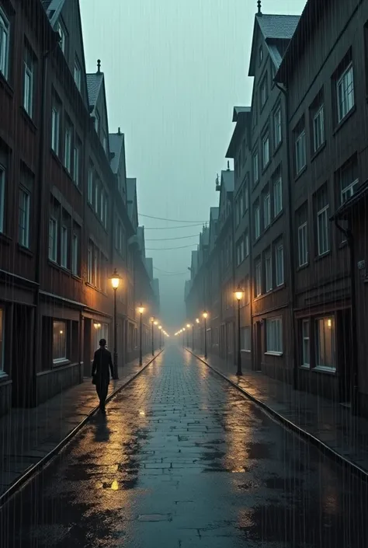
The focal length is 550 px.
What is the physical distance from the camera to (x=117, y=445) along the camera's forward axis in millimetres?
9836

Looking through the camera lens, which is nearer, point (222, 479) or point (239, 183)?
point (222, 479)

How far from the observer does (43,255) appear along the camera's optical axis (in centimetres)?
1599

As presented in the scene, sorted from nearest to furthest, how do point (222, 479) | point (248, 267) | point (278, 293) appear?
1. point (222, 479)
2. point (278, 293)
3. point (248, 267)

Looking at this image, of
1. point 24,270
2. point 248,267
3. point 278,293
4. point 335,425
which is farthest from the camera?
point 248,267

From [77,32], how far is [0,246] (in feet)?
44.2

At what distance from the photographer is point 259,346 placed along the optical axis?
95.8 feet

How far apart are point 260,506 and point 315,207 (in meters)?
12.9

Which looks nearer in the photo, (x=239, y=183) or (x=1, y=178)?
(x=1, y=178)

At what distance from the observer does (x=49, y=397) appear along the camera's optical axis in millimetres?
16297

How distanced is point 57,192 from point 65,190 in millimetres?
1437

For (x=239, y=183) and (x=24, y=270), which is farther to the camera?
(x=239, y=183)

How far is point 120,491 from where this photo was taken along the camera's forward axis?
6805mm

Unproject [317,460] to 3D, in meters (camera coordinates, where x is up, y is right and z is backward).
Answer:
(-2.89, 2.06, -8.53)

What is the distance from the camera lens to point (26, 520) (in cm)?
575

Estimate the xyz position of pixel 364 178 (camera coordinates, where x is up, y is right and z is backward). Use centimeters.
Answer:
(223, 421, -1285)

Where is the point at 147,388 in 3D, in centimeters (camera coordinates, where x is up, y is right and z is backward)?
(-446, -141, -2150)

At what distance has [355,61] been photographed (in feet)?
44.5

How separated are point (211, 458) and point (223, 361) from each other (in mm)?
32613

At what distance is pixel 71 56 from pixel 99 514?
1879cm

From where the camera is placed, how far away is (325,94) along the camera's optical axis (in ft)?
53.8

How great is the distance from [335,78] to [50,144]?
871 centimetres

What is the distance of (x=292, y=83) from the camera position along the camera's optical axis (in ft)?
67.6
